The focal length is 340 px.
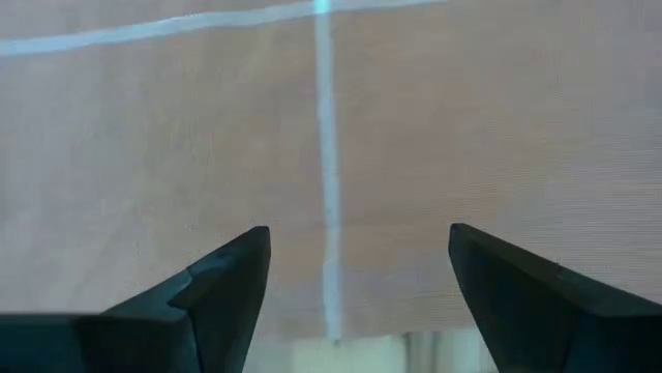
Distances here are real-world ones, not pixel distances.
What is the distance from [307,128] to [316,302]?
0.08 metres

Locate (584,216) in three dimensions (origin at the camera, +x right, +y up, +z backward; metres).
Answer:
(0.111, -0.012, -0.145)

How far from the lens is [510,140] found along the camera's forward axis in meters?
0.15

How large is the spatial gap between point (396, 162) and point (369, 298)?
0.205 ft

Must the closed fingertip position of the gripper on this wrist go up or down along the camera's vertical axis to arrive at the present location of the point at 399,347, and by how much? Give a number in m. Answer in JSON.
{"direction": "down", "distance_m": 0.054}

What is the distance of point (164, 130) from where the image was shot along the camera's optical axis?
0.508ft

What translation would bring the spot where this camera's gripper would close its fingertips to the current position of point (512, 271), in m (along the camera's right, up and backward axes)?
(0.031, -0.001, 0.034)

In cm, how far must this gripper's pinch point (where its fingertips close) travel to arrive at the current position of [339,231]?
4.3

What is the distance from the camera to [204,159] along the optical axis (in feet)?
0.51

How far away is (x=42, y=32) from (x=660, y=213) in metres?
0.29

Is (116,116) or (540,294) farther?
(116,116)

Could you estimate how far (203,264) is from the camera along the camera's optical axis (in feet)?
0.25

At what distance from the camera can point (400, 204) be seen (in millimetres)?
150

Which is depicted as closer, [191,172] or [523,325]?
[523,325]

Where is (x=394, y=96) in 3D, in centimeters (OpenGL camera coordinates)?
(2.8, 4.0, -14.9)

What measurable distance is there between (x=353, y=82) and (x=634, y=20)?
122 millimetres

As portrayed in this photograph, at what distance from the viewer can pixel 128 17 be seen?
0.508 feet

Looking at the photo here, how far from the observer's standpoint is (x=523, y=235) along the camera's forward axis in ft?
0.48

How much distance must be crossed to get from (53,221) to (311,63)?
0.14 m

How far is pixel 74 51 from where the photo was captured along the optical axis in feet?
0.51

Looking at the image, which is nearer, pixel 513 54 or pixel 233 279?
pixel 233 279

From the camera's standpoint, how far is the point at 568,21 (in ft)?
0.47

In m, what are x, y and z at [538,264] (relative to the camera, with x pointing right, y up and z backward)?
(0.047, -0.018, -0.076)

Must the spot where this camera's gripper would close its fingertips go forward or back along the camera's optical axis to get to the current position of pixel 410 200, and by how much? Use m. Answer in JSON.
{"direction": "forward", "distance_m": 0.040}

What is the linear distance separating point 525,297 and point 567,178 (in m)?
0.10
